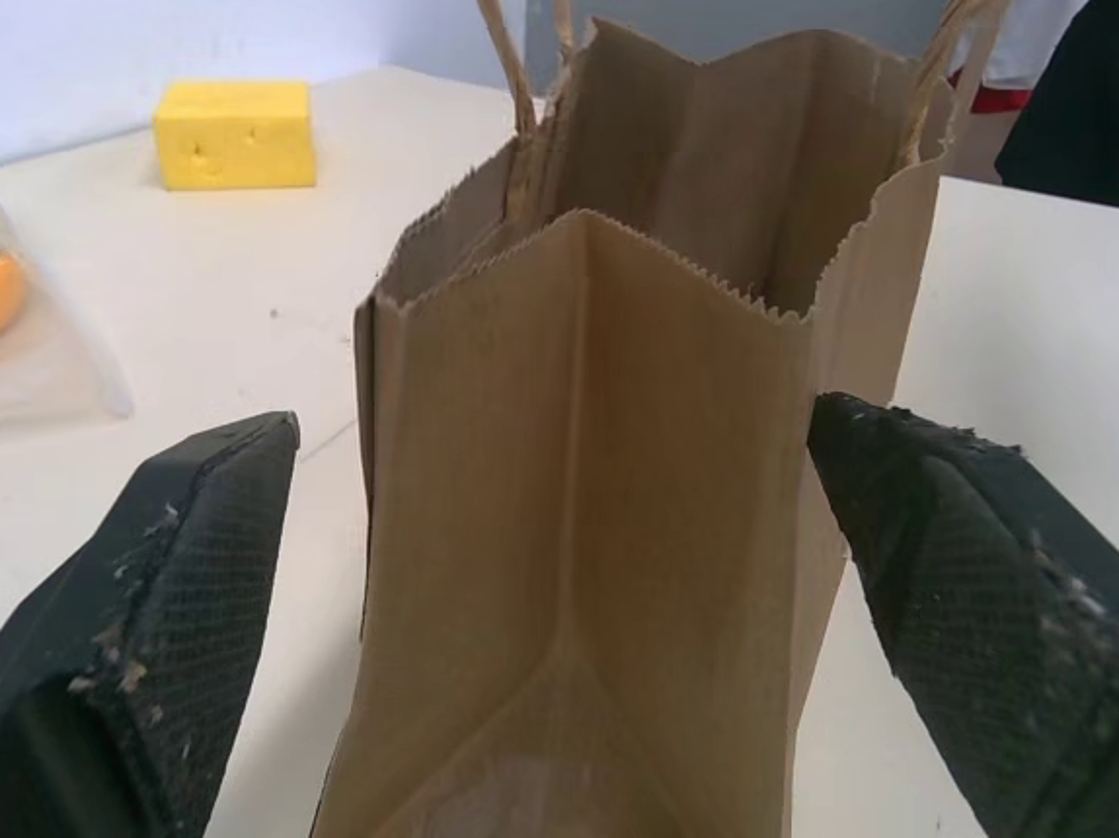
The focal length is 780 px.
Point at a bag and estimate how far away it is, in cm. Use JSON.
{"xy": [601, 340], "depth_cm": 11.9}
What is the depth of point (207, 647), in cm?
7.1
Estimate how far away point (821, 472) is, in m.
0.098
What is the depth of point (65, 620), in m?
0.060
